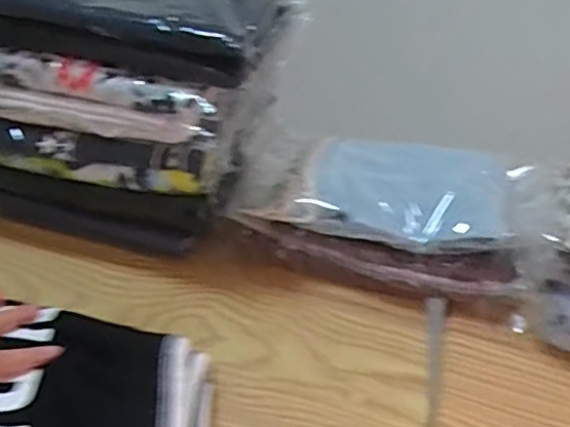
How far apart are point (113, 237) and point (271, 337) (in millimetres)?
178

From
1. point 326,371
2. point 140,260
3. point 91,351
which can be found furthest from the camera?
point 140,260

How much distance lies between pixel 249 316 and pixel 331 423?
0.117 m

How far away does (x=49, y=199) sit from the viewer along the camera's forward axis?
567 millimetres

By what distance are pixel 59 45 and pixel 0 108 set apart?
0.077 metres

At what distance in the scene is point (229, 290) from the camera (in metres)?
0.546

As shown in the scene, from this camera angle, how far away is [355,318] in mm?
544

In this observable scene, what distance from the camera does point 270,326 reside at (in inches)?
20.66

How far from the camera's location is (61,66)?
0.489 meters

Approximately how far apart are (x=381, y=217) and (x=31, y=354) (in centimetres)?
30.6

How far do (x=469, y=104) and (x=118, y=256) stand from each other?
70.64 inches

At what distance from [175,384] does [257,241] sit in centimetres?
18.5

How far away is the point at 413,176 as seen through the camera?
601 mm

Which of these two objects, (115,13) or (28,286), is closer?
(115,13)

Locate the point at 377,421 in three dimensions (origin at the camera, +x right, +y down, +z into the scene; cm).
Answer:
(6.7, 15.1, 46.1)

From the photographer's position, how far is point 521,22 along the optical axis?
199.6cm

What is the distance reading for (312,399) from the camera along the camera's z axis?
47.0 centimetres

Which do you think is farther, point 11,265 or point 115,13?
point 11,265

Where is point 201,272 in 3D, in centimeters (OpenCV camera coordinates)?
(-7.5, 5.3, 55.4)

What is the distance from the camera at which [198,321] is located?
52.0cm

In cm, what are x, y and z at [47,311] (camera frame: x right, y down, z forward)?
(-18.0, 7.5, 46.2)

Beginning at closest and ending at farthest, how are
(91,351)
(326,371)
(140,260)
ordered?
(91,351)
(326,371)
(140,260)
